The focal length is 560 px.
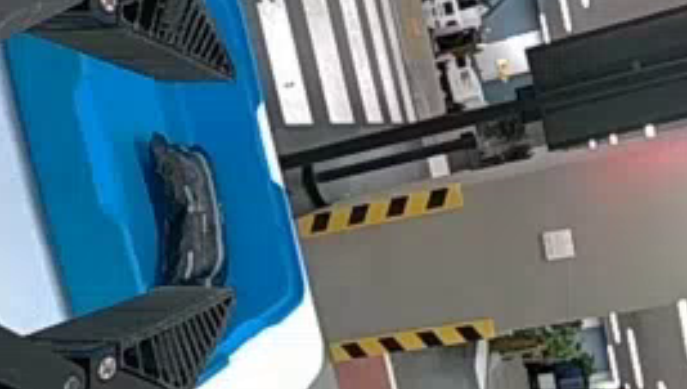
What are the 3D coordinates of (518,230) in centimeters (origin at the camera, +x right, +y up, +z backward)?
(78.4, -16.1, -243.0)

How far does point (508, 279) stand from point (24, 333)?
2.31 metres

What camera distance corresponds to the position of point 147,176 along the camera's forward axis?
0.50m

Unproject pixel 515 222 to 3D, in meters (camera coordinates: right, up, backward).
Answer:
(0.772, -0.126, -2.430)

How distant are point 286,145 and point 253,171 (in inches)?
87.98

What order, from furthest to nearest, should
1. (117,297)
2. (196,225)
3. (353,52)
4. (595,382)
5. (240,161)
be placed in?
(595,382) → (353,52) → (240,161) → (196,225) → (117,297)

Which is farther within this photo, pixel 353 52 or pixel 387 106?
pixel 387 106

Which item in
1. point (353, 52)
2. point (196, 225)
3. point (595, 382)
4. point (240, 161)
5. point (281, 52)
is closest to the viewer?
point (196, 225)

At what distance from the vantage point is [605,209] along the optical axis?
231.1cm

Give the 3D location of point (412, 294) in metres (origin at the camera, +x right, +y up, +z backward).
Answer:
(0.329, -0.466, -2.600)

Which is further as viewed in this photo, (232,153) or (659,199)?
(659,199)

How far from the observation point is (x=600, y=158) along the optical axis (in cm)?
230.0

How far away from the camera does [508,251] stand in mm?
2453

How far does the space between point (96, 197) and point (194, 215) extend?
123mm

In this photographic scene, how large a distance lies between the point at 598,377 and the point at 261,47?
8.64m

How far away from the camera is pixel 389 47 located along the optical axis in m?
5.98

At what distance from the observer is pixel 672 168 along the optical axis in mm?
2210

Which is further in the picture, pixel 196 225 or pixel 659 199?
pixel 659 199

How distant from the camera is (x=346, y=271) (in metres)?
2.68

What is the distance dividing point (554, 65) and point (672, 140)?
3.276 feet

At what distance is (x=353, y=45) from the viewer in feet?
14.68

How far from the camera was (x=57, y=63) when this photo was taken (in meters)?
0.36

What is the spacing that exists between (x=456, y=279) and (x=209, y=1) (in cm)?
216.2
